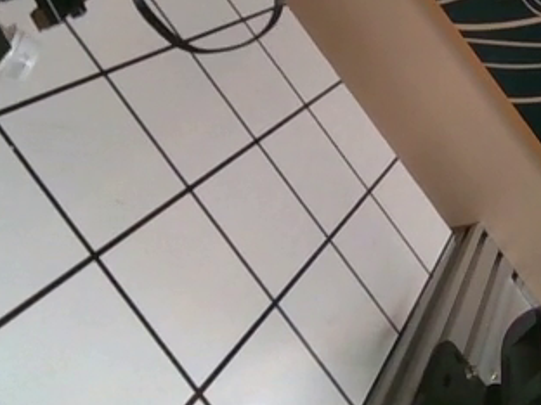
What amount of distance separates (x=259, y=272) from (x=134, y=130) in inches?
5.19

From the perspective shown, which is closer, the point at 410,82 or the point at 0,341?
the point at 0,341

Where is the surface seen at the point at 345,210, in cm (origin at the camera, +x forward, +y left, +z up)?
(60.5, -6.7, -0.6)

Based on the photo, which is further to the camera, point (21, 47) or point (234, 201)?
point (234, 201)

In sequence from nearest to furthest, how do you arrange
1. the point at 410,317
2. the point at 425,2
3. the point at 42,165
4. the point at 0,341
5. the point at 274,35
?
the point at 0,341 → the point at 42,165 → the point at 410,317 → the point at 274,35 → the point at 425,2

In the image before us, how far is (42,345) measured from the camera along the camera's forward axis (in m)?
0.355

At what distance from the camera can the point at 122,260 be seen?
41.3 centimetres

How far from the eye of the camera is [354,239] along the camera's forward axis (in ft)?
1.942

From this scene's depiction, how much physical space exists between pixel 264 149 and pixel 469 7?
293mm

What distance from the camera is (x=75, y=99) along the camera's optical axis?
17.50 inches

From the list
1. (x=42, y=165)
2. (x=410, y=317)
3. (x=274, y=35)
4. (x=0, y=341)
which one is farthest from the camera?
(x=274, y=35)

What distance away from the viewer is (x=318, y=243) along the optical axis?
0.555 metres

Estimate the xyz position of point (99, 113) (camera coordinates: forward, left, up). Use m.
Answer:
(0.454, 0.113, 0.059)

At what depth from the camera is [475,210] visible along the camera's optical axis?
778mm

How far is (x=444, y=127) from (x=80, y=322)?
0.502 metres

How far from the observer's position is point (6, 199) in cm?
37.7

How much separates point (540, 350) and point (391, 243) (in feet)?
0.652

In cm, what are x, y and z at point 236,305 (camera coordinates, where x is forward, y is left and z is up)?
(46.1, 2.2, -6.7)

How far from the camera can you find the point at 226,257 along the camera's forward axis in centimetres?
47.5

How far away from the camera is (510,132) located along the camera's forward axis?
724mm

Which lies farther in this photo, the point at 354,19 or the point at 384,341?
the point at 354,19

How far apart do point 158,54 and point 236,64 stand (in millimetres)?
87

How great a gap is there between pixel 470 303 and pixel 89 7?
0.448 metres
